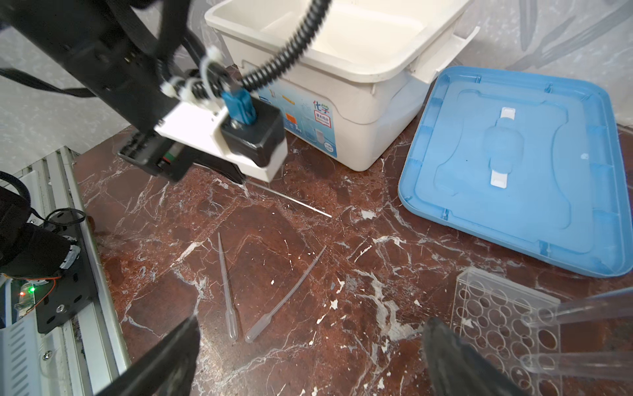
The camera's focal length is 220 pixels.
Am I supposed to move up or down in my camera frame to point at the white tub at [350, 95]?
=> Up, in the camera frame.
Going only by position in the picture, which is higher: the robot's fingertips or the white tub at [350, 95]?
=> In the picture, the white tub at [350, 95] appears higher than the robot's fingertips.
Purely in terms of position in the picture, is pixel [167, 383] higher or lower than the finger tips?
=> Pixel [167, 383] is lower in the picture.
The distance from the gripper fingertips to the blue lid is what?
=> It's 377 mm.
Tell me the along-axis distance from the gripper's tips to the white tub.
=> Approx. 203 mm.
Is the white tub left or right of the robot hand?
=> Right, as far as I can tell.
